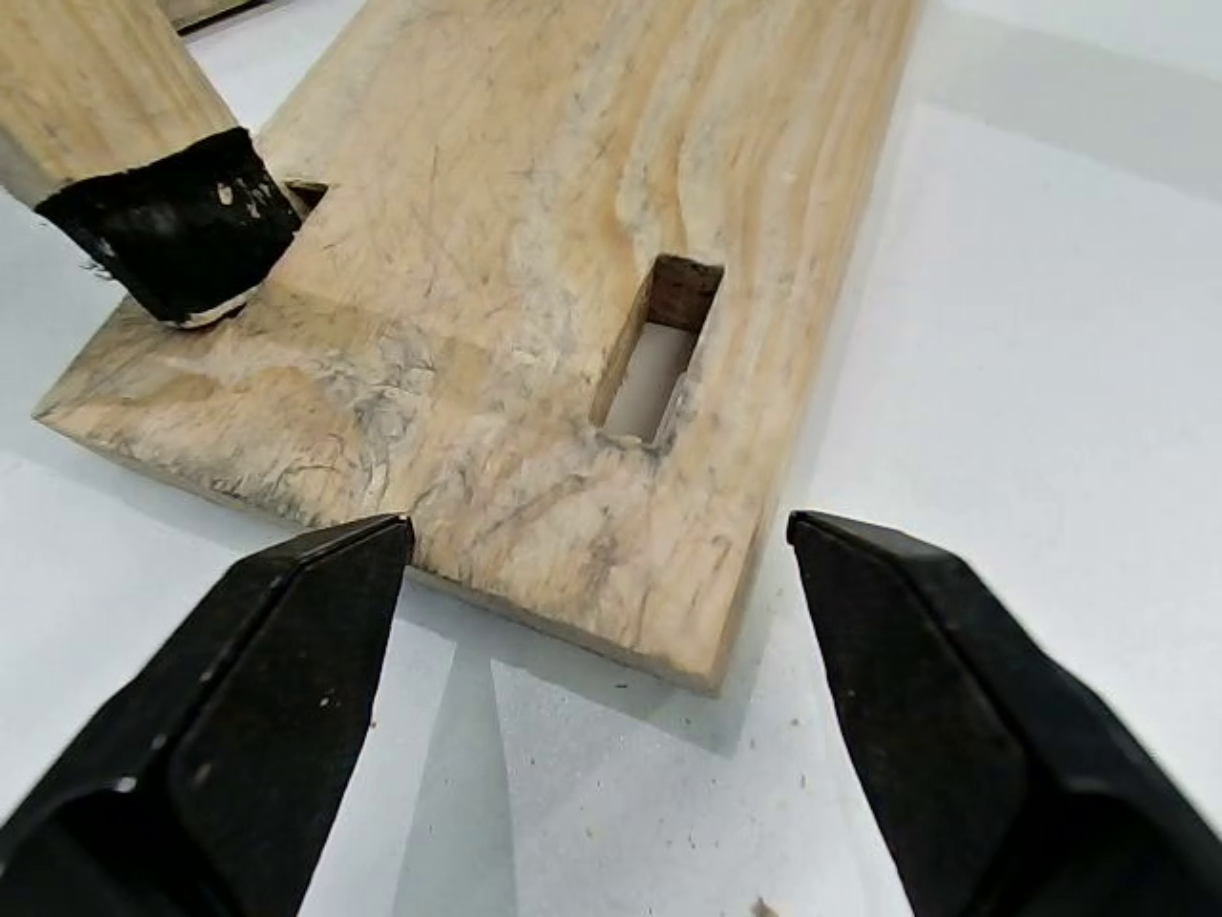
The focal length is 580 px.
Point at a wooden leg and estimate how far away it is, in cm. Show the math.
Pixel: (125, 148)
Opposite edges: (39, 212), (214, 90)
Size in pixels = √((214 - 39)² + (212 - 90)²) = 213 px
True size ≈ 4.1 cm
Depth = focal length · true size / size in pixels = 580 · 4.1 / 213 = 11.2 cm
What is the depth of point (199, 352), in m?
0.124
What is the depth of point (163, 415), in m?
0.119
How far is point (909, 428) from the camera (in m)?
0.130
